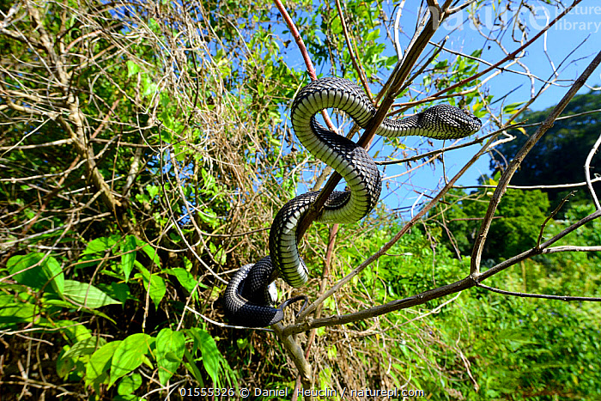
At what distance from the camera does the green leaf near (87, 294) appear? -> 19.2in
